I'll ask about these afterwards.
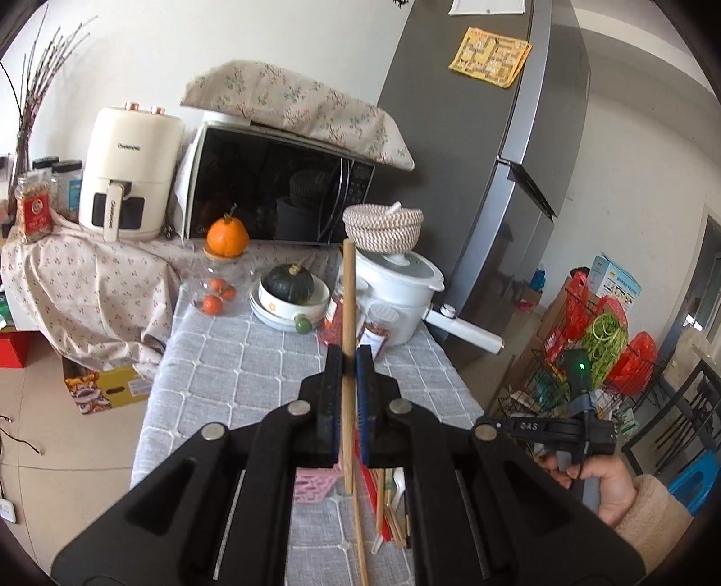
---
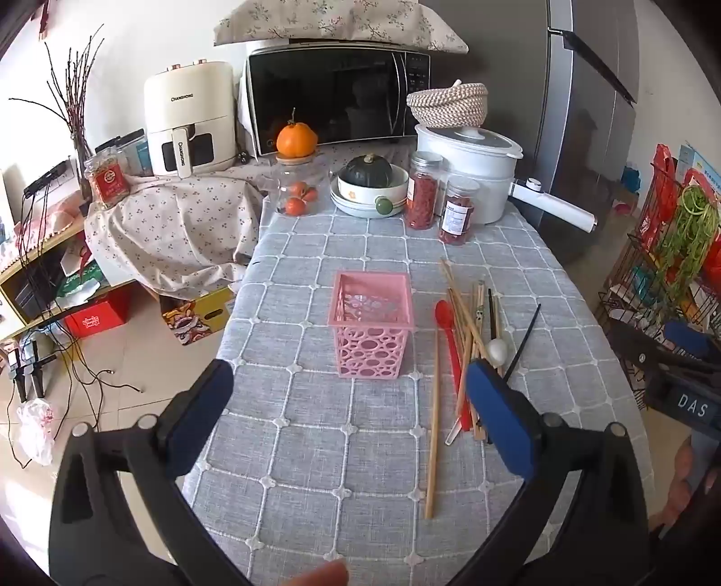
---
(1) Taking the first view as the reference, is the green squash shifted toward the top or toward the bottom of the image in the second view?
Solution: Toward the top.
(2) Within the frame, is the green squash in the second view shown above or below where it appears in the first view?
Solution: Above.
